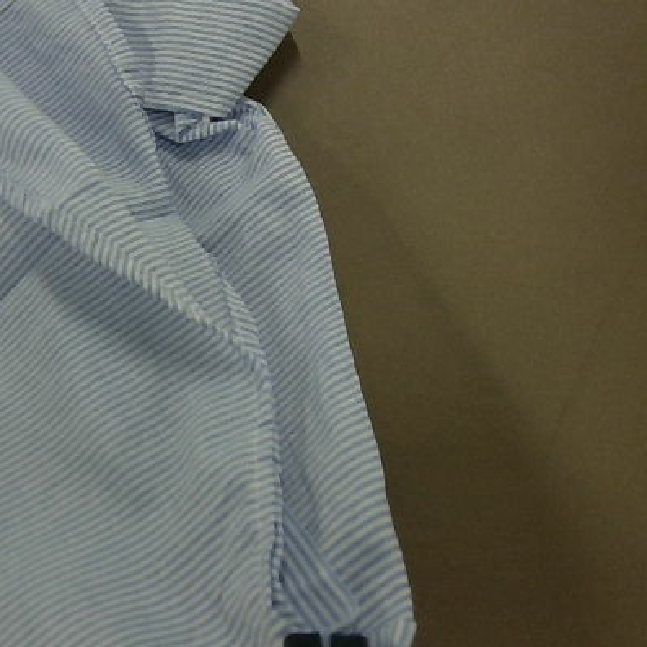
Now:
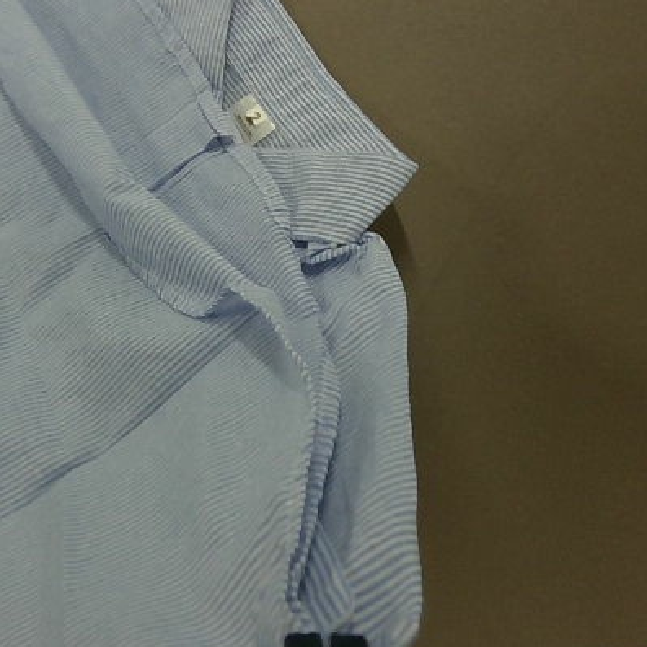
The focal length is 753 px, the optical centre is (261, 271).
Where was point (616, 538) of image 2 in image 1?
out of view
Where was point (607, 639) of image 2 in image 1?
out of view
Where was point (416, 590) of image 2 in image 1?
moved
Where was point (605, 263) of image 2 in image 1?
out of view
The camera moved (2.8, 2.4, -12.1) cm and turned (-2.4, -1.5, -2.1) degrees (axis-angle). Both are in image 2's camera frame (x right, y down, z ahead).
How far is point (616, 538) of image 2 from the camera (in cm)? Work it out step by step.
In image 1: out of view, so can't triangulate
Estimated depth ≈ 31.2 cm
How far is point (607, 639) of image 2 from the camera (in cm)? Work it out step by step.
In image 1: out of view, so can't triangulate
Estimated depth ≈ 30.5 cm
